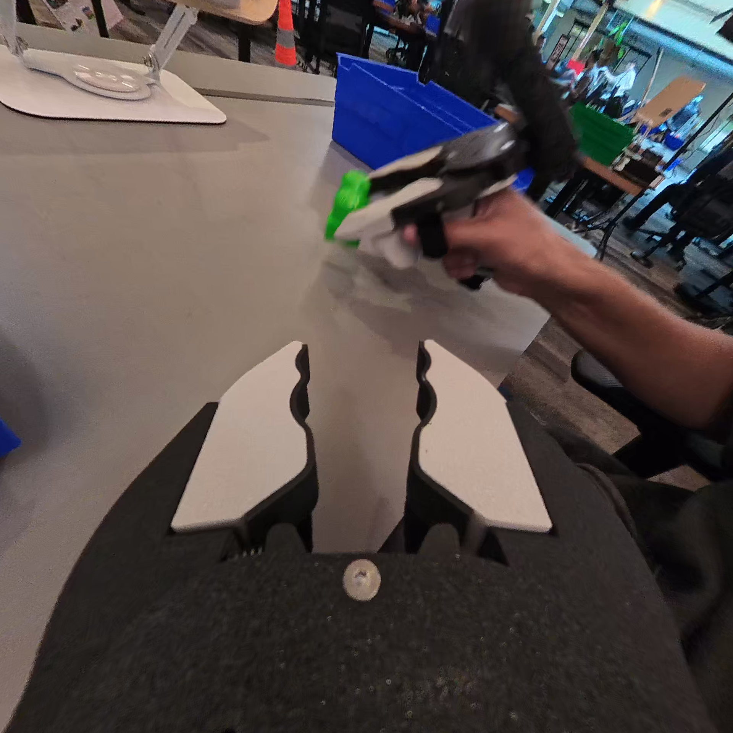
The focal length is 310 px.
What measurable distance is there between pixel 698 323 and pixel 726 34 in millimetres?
1906

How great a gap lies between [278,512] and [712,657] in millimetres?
295

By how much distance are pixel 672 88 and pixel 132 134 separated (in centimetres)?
279.0

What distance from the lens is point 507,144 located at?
0.210 m

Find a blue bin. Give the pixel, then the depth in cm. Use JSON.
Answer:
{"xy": [396, 115], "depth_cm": 41.5}

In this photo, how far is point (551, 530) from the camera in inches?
2.35

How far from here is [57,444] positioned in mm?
150

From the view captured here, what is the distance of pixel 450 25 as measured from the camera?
2.449m

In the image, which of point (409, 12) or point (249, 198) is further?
point (409, 12)

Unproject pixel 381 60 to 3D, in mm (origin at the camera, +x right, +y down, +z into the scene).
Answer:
(216, -4370, 4397)

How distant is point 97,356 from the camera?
182 millimetres

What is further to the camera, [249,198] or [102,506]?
[249,198]

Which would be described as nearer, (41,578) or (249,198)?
(41,578)

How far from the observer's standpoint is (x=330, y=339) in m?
0.247

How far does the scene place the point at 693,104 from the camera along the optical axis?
3818mm

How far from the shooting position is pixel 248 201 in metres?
0.329

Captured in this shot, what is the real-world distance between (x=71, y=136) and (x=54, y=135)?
1.3 centimetres

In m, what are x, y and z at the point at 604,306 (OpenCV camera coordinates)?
(0.212, -0.053, 0.273)

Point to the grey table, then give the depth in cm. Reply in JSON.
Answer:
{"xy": [159, 258], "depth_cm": 24.1}
